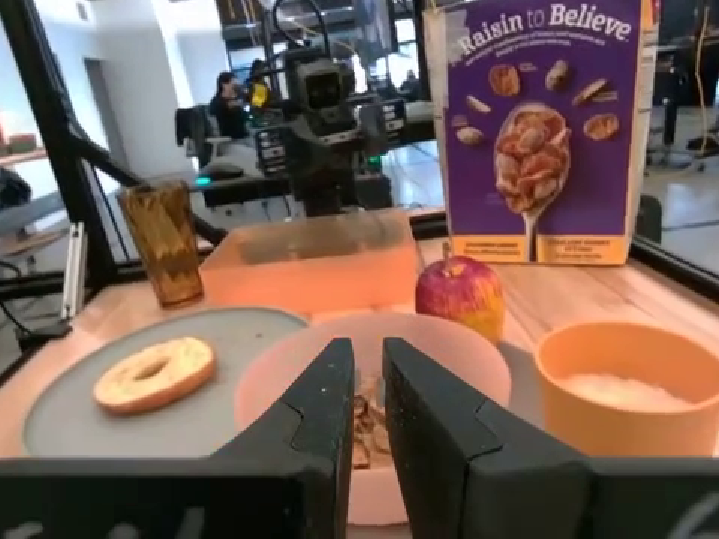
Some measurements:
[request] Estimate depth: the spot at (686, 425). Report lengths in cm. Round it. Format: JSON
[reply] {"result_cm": 20}
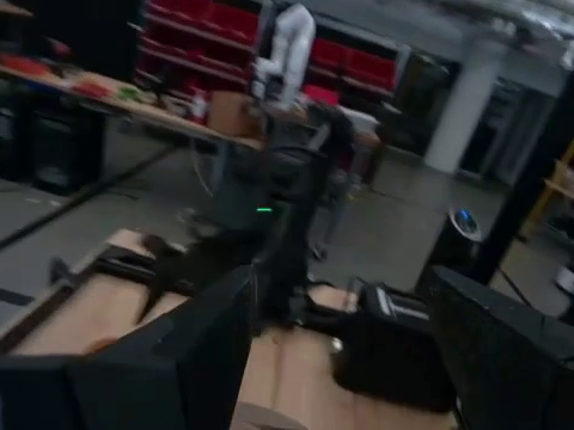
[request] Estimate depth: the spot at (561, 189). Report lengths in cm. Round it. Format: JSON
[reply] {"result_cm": 501}
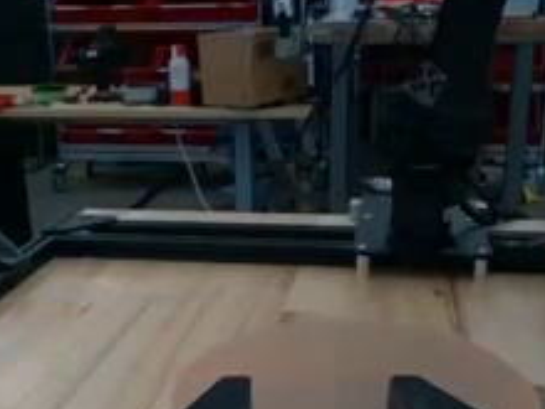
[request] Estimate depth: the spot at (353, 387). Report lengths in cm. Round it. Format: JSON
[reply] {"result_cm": 43}
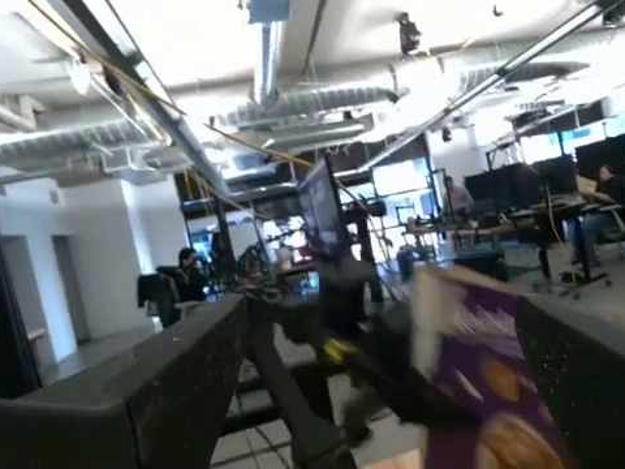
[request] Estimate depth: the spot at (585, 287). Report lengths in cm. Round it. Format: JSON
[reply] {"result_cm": 462}
